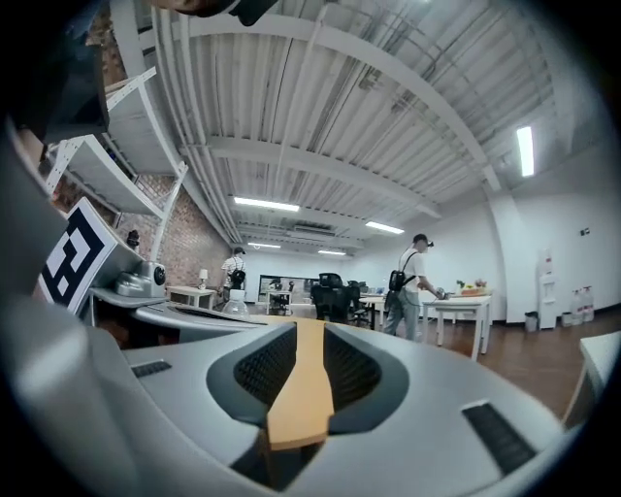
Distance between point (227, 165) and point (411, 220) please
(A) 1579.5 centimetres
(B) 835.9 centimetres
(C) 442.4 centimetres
C
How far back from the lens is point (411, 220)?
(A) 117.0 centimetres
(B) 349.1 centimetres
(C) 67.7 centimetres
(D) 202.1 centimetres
B
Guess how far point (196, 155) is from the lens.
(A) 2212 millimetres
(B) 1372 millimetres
B
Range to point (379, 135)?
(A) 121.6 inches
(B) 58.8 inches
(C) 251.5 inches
B
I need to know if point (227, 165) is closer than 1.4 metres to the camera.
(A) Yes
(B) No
B
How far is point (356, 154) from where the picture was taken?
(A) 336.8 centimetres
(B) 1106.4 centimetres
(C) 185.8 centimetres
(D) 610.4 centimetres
C
